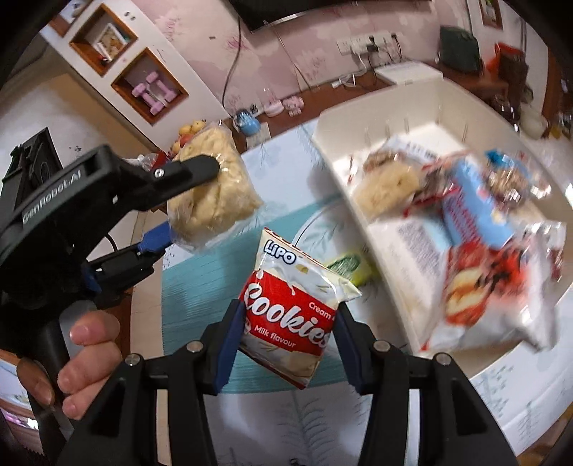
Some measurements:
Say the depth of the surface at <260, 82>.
37.6in

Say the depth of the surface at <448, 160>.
6.8in

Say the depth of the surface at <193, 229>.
4.5in

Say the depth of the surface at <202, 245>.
4.9in

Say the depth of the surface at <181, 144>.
34.2in

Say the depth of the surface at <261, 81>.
37.5in

